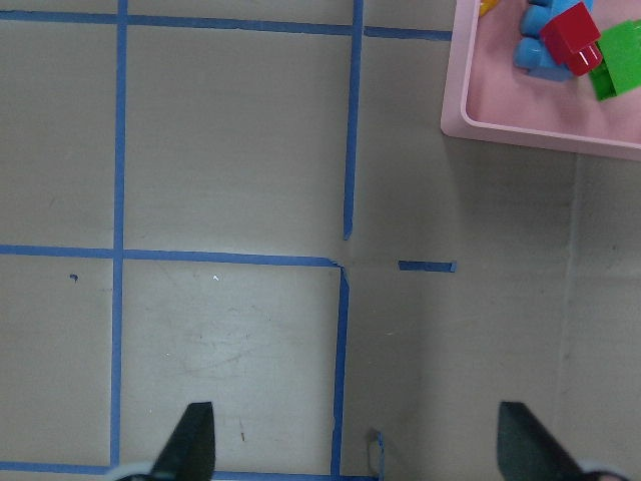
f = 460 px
Q1. Where along the depth axis is point (97,155), counting from the camera? No need to be exact. Reply in plain English.
A1. Looking through the camera, point (97,155) is about 483 millimetres away.

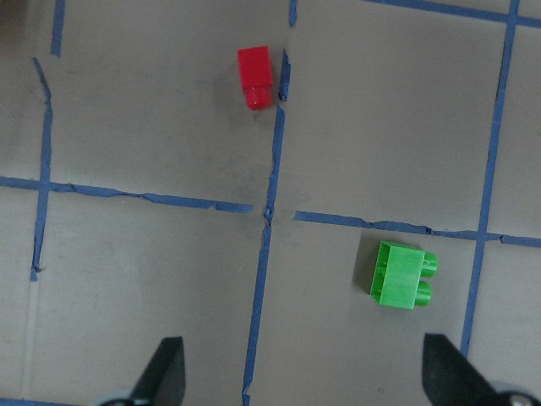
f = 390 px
Q2. Where along the depth axis is point (254,227), counting from the camera? No need to be exact. Reply in plain English.
A2. Looking through the camera, point (254,227) is about 429 millimetres away.

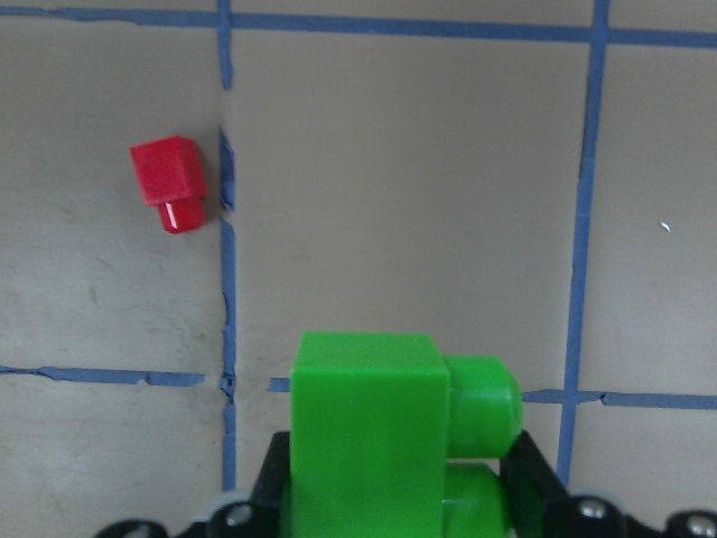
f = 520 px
Q3. Where along the depth axis is point (531,421), counting from the camera? No need to be exact. Reply in plain English.
A3. Looking through the camera, point (531,421) is about 371 millimetres away.

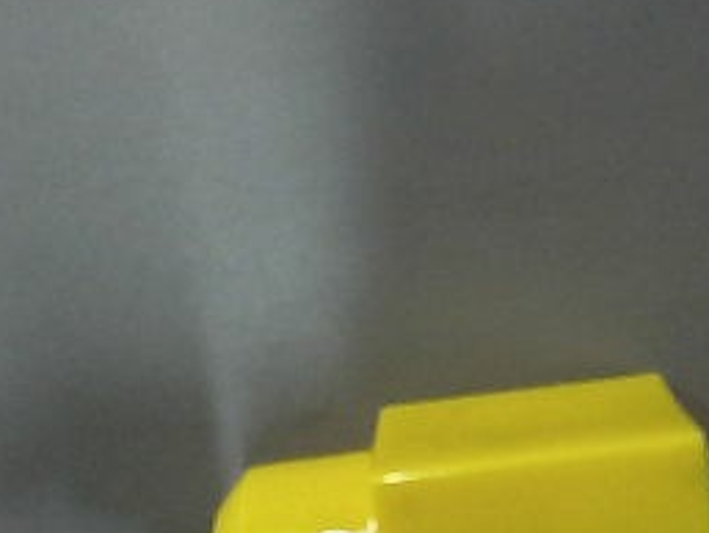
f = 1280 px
Q4. Where along the depth axis is point (484,241), counting from the camera? No need to be exact. Reply in plain English.
A4. Looking through the camera, point (484,241) is about 168 millimetres away.

